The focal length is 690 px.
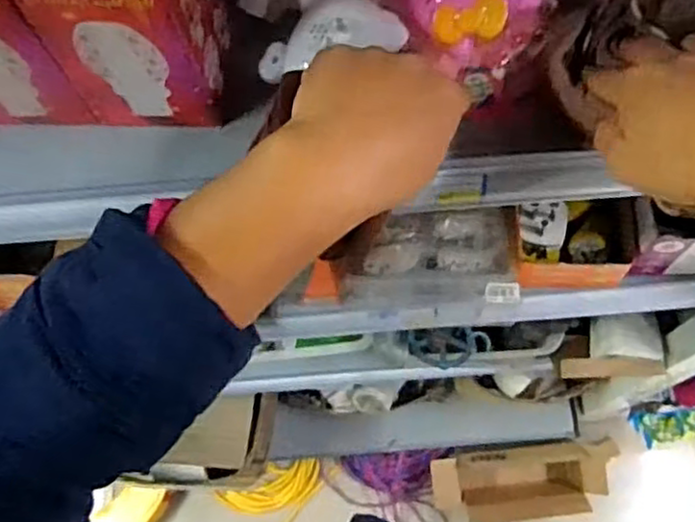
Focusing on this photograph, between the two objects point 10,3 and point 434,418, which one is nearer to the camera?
point 10,3

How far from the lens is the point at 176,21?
352mm

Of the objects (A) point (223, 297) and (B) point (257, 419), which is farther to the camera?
(B) point (257, 419)

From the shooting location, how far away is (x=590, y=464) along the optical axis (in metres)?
1.28

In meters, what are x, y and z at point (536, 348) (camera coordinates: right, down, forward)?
(0.249, 0.114, 0.904)

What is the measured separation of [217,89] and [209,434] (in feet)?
2.62

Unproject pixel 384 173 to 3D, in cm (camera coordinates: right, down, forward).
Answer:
(1.7, -4.1, 31.8)

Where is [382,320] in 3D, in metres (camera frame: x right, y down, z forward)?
(0.036, 0.061, 0.714)

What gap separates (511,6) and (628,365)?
58.5 cm

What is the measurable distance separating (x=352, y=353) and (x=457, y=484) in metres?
0.55

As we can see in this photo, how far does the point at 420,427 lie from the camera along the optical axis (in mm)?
1305

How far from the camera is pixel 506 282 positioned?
0.63 m

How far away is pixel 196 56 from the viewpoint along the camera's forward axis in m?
0.38

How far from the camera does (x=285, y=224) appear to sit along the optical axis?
12.23 inches

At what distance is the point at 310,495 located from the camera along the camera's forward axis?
1.44 metres

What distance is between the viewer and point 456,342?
83.2 centimetres

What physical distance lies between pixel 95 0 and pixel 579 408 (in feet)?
3.86

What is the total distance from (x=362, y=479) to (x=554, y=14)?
45.32 inches

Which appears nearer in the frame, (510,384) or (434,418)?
(510,384)

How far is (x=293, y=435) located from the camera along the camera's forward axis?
55.63 inches

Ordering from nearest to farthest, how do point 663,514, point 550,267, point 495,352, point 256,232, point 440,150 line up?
point 256,232
point 440,150
point 550,267
point 495,352
point 663,514

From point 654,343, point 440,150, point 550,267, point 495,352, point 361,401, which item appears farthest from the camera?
point 361,401

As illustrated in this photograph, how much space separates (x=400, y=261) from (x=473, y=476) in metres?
0.77
